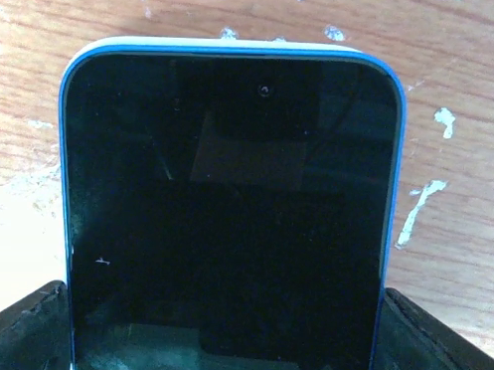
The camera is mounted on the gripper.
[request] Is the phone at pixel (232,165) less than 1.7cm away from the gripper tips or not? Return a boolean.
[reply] False
